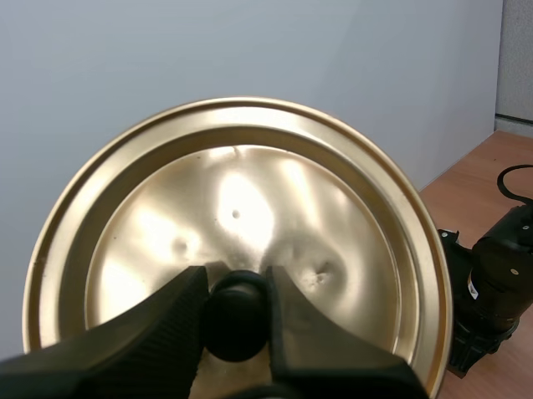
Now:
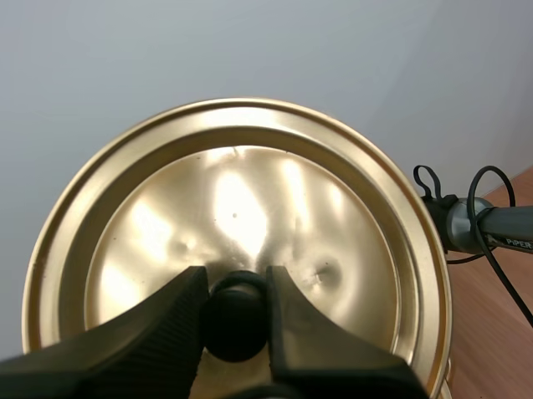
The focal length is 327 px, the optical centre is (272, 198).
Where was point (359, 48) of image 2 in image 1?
[284, 41]
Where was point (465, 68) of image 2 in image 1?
[394, 62]
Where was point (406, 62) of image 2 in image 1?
[335, 55]
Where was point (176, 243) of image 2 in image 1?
moved
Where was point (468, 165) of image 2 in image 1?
[406, 159]
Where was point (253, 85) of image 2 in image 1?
[169, 81]
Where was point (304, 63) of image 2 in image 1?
[226, 57]
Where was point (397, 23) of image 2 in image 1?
[321, 14]
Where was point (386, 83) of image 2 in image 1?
[317, 77]
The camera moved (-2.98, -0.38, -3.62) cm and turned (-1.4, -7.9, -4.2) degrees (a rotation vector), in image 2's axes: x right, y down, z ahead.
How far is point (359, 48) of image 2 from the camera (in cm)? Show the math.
Match in image 1: (284, 41)
Lens distortion: small
Without the rotation = (284, 41) rotated by (1.4, 7.9, 4.2) degrees = (342, 31)
Disparity in x = 342 - 359 = -17 px
Pixels from centre = 342 - 272 = 70 px
Depth = (focal length * move right - pixels from centre * move ahead) / disparity = (327 * (-2.98) - 70 * (-3.62)) / (-17) = (-974.46 - (-253.4)) / (-17) = -721.06 / (-17) = 42.4 cm
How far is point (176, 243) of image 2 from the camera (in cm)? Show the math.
Match in image 1: it moved, so can't triangulate
Depth: about 14.5 cm
